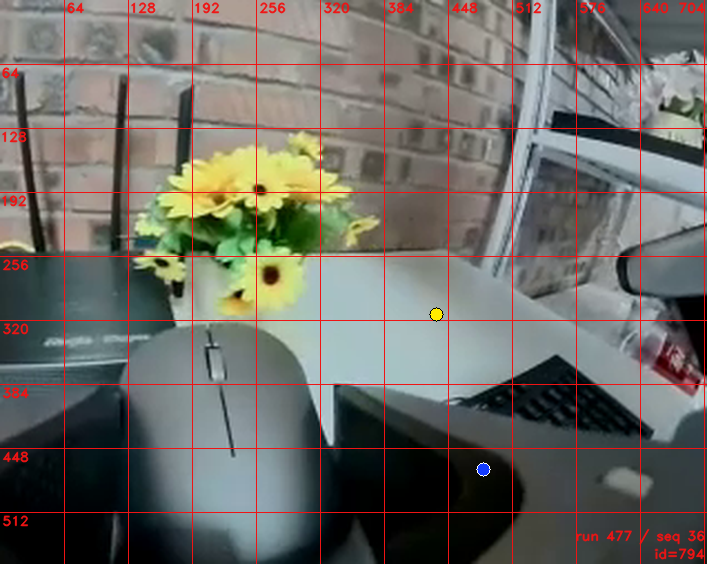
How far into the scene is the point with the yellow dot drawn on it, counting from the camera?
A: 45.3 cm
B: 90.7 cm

A: 45.3 cm

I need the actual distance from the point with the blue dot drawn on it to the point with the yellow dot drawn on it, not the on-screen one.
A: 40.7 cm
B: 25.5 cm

A: 40.7 cm

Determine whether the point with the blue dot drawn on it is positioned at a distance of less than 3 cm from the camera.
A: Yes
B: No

B: No

